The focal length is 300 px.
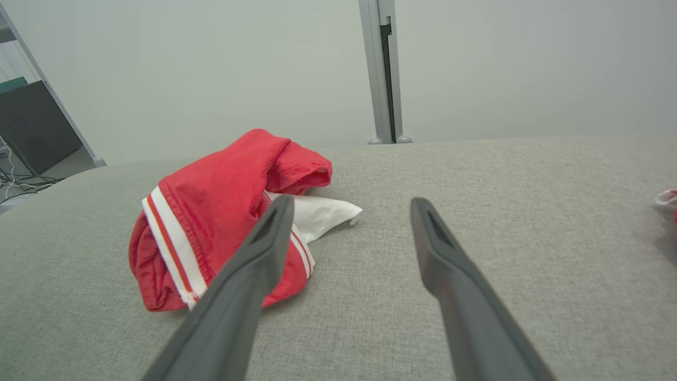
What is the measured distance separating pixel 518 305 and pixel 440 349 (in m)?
0.059

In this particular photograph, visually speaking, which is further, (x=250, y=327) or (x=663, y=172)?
(x=663, y=172)

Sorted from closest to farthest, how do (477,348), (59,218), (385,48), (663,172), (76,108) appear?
(477,348)
(663,172)
(59,218)
(385,48)
(76,108)

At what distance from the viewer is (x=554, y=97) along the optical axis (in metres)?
0.568

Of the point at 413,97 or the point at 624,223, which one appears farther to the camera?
the point at 413,97

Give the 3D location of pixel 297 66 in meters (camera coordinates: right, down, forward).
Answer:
(-0.093, -0.281, 0.674)

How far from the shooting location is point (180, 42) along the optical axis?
2.331 ft

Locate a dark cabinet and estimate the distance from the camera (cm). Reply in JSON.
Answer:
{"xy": [30, 125], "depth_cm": 155.0}

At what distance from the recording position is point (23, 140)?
1521 mm

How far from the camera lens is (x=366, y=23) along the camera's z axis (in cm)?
59.2

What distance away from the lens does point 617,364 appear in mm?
142

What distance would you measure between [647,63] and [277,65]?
2.430ft

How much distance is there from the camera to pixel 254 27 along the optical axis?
649mm

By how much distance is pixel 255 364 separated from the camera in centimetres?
18.4

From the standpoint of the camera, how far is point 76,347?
222 mm

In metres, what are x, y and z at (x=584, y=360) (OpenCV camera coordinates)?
(0.133, 0.092, 0.147)

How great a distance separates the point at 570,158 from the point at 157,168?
1.920 ft

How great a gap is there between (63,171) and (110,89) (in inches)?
41.79
